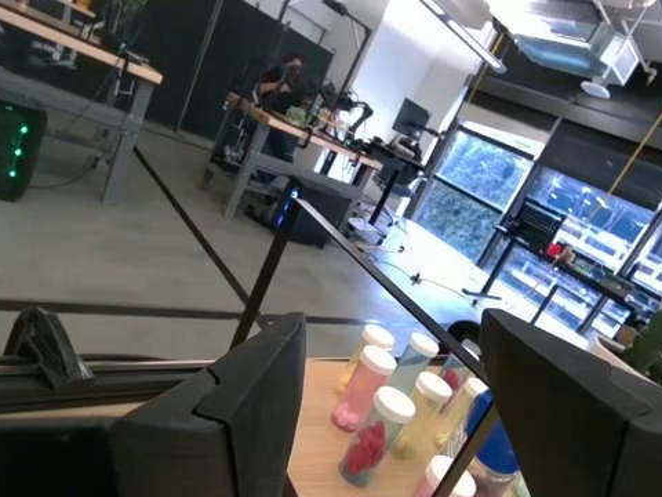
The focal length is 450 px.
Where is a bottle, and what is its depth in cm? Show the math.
Location: (377, 365)
Opposite edges: (343, 430), (383, 350)
Apparent size = √((383 − 343)² + (430 − 350)²) = 89 px
True size ≈ 6.5 cm
Depth = focal length × true size / apparent size = 450 × 6.5 / 89 = 32.9 cm
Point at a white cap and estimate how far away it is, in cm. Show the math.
Location: (395, 406)
Opposite edges: (375, 392), (411, 416)
Apparent size = √((411 − 375)² + (416 − 392)²) = 43 px
True size ≈ 2.6 cm
Depth = focal length × true size / apparent size = 450 × 2.6 / 43 = 27.2 cm
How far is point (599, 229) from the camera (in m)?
4.359
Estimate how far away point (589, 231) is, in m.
4.406
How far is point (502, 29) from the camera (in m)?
4.924
